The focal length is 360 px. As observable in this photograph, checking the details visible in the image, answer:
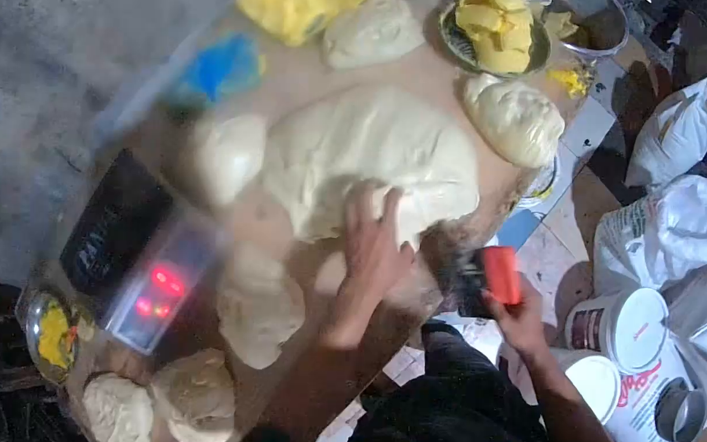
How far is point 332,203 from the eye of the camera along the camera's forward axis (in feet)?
1.95

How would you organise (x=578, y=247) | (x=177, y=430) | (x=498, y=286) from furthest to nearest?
(x=578, y=247), (x=177, y=430), (x=498, y=286)

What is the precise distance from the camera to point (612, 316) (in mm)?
935

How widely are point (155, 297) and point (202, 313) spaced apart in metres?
0.10

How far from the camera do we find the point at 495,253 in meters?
0.48

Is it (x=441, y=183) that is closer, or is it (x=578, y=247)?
(x=441, y=183)

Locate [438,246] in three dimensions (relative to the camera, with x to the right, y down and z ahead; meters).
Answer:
(0.152, 0.045, 0.623)

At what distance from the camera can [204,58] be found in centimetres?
73.2

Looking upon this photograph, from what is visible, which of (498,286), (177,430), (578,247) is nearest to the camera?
(498,286)

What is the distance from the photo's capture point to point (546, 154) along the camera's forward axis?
58.0 cm

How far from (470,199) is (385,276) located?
0.801ft

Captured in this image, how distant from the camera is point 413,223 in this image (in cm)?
60.3

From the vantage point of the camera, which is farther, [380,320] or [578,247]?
[578,247]

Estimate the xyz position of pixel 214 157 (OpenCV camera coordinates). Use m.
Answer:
(-0.272, -0.128, 0.656)

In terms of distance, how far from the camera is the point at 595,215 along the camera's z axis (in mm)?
1335

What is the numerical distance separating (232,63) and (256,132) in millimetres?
207

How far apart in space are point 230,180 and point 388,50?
399 millimetres

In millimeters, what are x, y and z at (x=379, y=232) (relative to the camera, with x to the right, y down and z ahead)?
(34, 15, 459)

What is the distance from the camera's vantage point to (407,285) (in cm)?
60.1

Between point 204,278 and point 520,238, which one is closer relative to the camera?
point 204,278

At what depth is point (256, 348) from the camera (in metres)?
0.57

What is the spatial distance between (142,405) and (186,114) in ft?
2.10

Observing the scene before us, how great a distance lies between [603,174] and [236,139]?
5.208 ft
